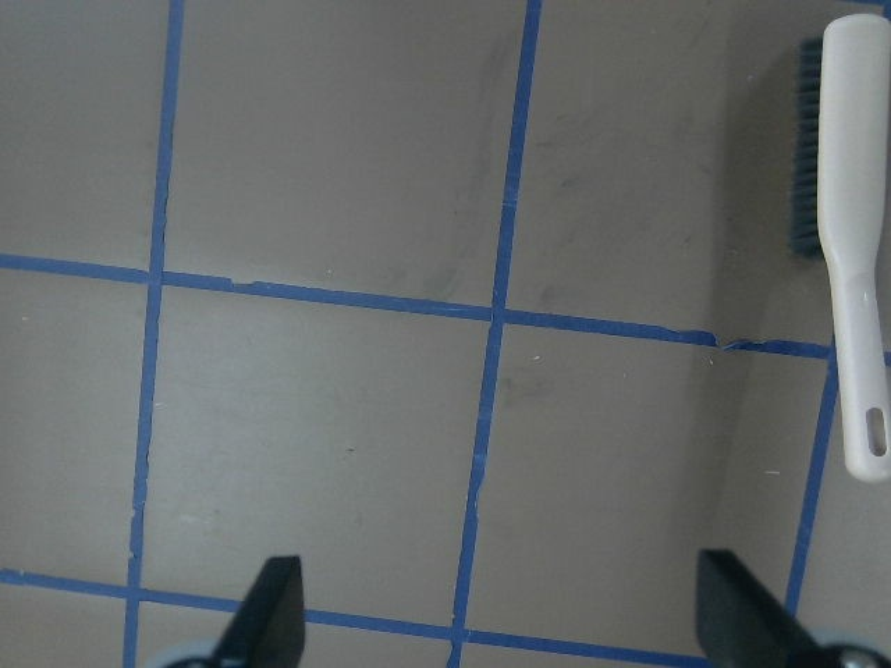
Which side of the fingers is the brush at pixel (845,66) on, and how far over? Report lengths in cm. Use signs: + is right.
Answer:
22.4
How far past the fingertips, in the pointing direction, is the brush at pixel (845,66)? Report lengths in cm.
Answer:
23.9
